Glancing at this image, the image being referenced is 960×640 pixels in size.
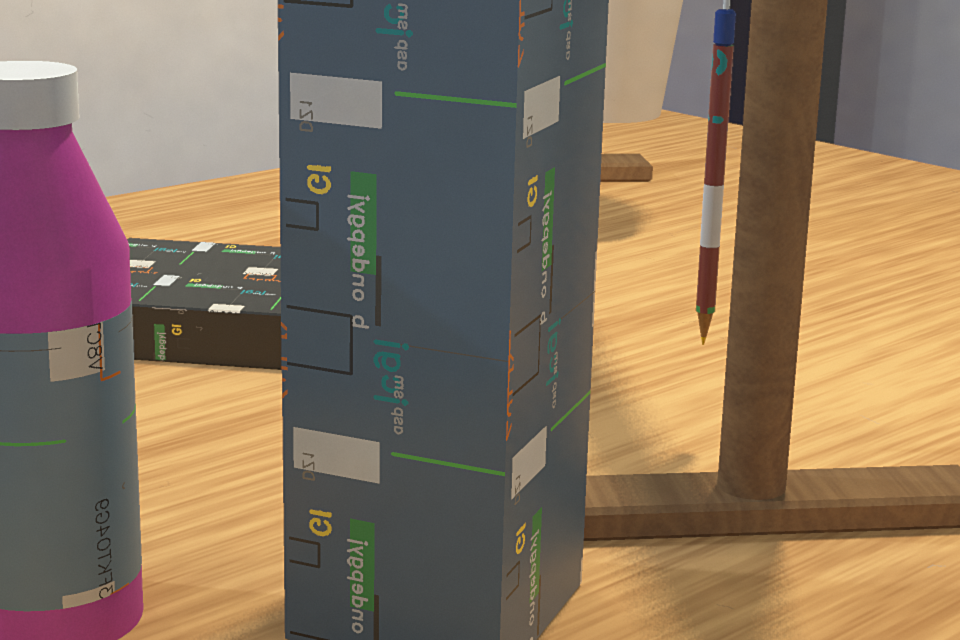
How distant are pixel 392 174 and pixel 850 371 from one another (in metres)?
0.35

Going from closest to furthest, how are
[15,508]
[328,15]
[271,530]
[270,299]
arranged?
[328,15] → [15,508] → [271,530] → [270,299]

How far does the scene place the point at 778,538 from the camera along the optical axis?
56.8 centimetres

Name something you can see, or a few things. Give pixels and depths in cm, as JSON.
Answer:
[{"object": "pen", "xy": [715, 167], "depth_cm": 61.1}]

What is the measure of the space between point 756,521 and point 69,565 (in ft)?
0.73

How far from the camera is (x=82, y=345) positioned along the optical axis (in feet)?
1.51

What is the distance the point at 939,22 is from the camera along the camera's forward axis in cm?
328.0

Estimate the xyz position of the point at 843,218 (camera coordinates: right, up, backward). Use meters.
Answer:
(0.207, 0.058, -0.982)

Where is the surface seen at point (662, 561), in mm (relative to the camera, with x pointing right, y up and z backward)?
(58, -77, -550)

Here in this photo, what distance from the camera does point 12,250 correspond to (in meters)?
0.45

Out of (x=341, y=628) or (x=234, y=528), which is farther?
(x=234, y=528)

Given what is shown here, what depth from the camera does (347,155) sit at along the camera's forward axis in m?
0.44

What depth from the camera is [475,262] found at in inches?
17.22

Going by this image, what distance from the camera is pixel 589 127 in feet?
1.56

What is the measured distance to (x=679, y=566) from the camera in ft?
1.79

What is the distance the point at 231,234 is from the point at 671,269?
0.23m

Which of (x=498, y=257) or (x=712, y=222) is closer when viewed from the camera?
(x=498, y=257)

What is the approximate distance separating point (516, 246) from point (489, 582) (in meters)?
0.09
